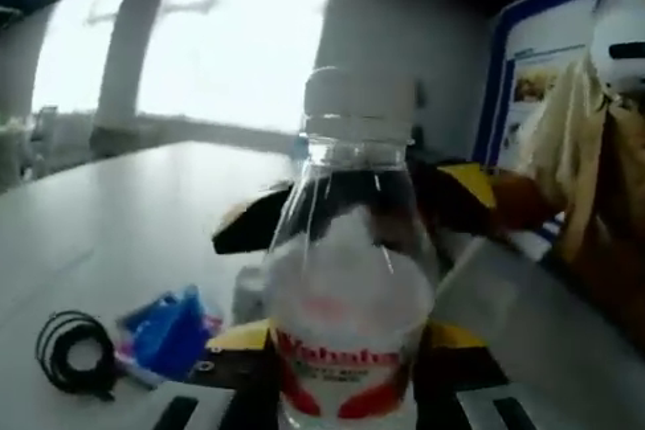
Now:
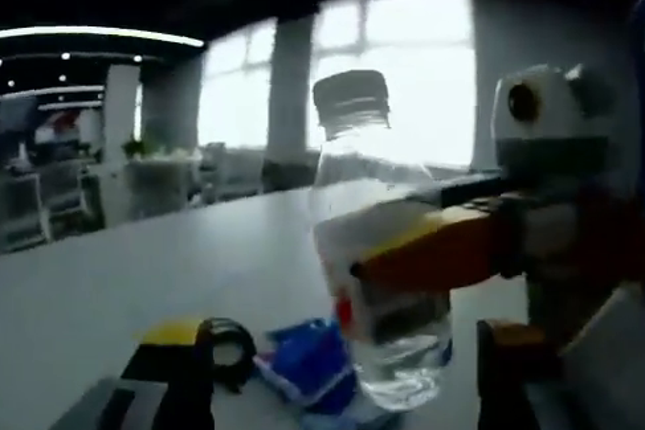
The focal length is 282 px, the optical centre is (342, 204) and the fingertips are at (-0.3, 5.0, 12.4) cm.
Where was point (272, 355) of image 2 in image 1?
[130, 346]
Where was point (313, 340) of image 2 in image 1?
[169, 322]
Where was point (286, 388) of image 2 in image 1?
[159, 383]
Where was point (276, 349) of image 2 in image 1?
[132, 338]
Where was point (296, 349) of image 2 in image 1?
[155, 336]
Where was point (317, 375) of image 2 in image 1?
[183, 361]
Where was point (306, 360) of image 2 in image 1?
[167, 346]
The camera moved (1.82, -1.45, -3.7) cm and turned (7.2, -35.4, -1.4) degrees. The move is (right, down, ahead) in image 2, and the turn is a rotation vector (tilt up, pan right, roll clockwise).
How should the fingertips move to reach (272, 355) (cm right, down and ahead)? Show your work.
Same point in image 1: (130, 346)
Lens distortion: too large to triangulate
Depth ≈ 31.8 cm
Right of the camera ≈ -9.0 cm
Down from the camera ≈ 19.4 cm
Offset = (right, down, depth) - fingertips = (-9.0, 19.4, 31.8) - (-0.3, 5.0, 12.4) = (-8.7, 14.4, 19.4) cm
Between the fingers? no
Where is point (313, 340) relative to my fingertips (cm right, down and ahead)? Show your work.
Same point in image 1: (169, 322)
Lens distortion: too large to triangulate
Depth ≈ 32.6 cm
Right of the camera ≈ -3.7 cm
Down from the camera ≈ 17.2 cm
Offset = (right, down, depth) - fingertips = (-3.7, 17.2, 32.6) - (-0.3, 5.0, 12.4) = (-3.4, 12.2, 20.2) cm
Between the fingers? no
